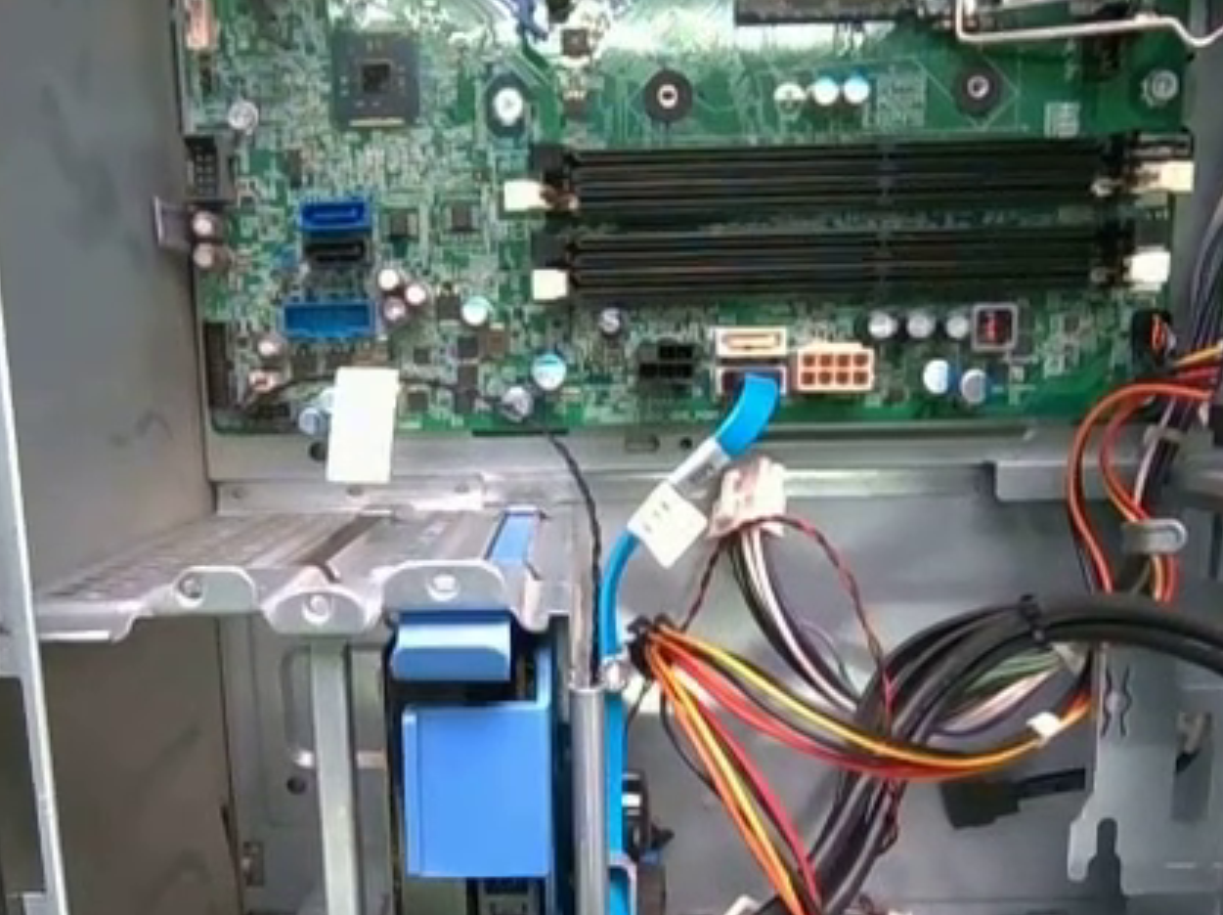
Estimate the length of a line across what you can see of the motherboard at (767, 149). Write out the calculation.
Actual size ≈ 23.8 cm
Endpoints: (189, 149), (1180, 149)
Size in the image = 1180 - 189 = 991 px
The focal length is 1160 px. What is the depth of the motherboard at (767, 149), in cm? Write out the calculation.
Distance = focal length · actual size / size in the image = 1160 · 23.8 / 991 = 27.9 cm
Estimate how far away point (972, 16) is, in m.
0.275
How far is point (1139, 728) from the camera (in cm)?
26.7
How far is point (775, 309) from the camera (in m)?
0.293
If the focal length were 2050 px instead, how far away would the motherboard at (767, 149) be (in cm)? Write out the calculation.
Distance = focal length · actual size / size in the image = 2050 · 23.8 / 991 = 49.2 cm
